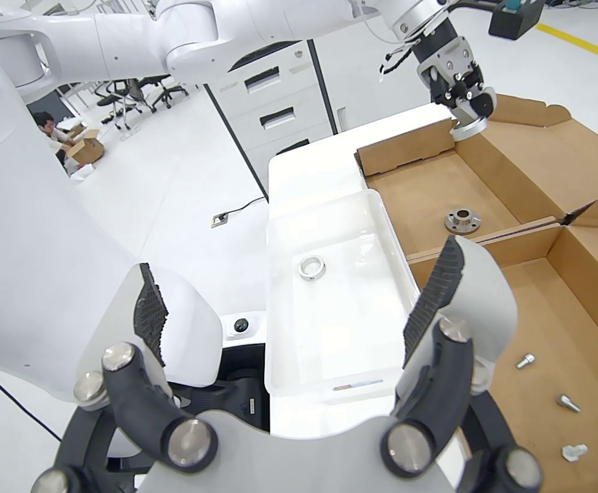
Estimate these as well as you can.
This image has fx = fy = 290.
Could you estimate how far the point at (x=461, y=385) is from the camera?
[a] 126 mm [b] 44 mm [c] 63 mm [d] 89 mm
-> [c]
Need depth of the point at (x=311, y=230) from the camera.
[a] 252 mm [b] 1171 mm [c] 543 mm
-> [c]
Compute the norm of the vector from the point at (x=461, y=385) to the point at (x=321, y=255).
[a] 123 mm [b] 489 mm [c] 245 mm
-> [b]
If you measured from the camera, would the point at (x=374, y=270) or the point at (x=49, y=243) be closer?
[a] the point at (x=49, y=243) [b] the point at (x=374, y=270)
-> [a]
So how far away from us is the point at (x=155, y=46) in this picture?
[a] 403 mm [b] 656 mm [c] 1067 mm [d] 248 mm
-> [a]
Depth of the point at (x=481, y=482) from the viewer?
[a] 61 mm [b] 134 mm
-> [a]
I want to know how far the point at (x=321, y=255) is from the camera.
[a] 299 mm [b] 551 mm
-> [b]
What is the Euclidean distance between the point at (x=481, y=482) and the point at (x=49, y=243)?
[a] 144 mm [b] 425 mm [c] 247 mm
-> [b]
